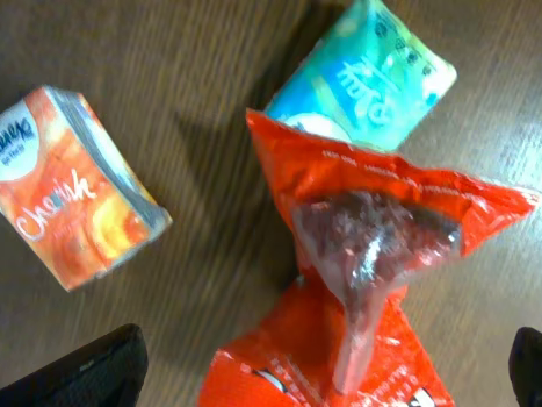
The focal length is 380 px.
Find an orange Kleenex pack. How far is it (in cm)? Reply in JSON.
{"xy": [42, 158], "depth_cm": 15.3}
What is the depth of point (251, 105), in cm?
18.2
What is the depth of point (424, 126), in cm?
18.6
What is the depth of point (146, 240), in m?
0.16
